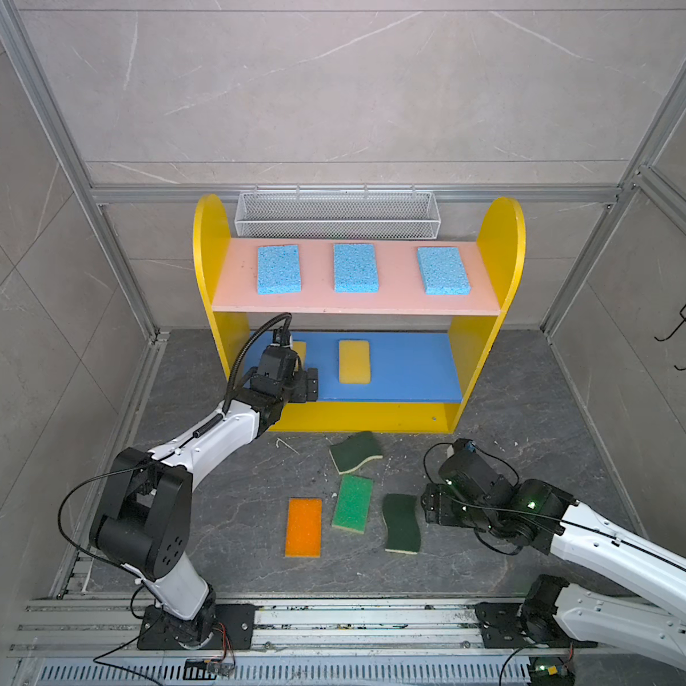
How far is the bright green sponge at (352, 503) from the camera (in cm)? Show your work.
Edge pixels: (346, 530), (358, 476)
Physical size ≈ 11.6 cm
Apparent size = √((358 − 346)² + (530 − 476)²) = 55 px
Focal length ≈ 420 px
Distance = focal length × physical size ÷ apparent size = 420 × 11.6 ÷ 55 = 88.6 cm
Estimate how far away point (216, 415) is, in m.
0.584
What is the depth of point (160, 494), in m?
0.458
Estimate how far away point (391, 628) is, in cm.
76.3
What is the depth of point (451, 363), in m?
0.973
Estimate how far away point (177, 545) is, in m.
0.486
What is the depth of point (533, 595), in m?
0.672
